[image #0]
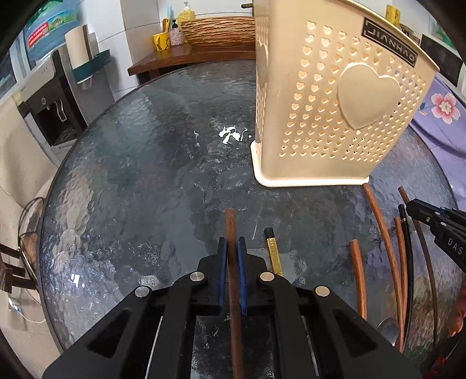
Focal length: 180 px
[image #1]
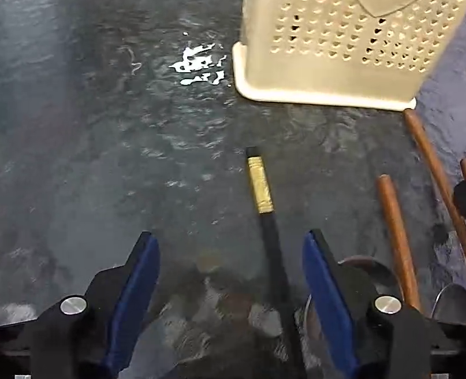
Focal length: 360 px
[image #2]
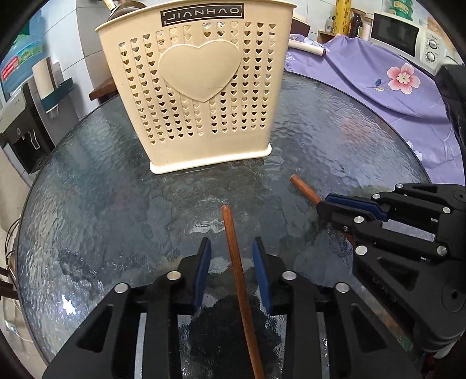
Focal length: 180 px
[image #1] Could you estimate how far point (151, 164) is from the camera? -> 18.2 centimetres
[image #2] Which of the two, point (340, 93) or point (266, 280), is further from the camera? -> point (340, 93)
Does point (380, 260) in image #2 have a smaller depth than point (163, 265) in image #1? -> yep
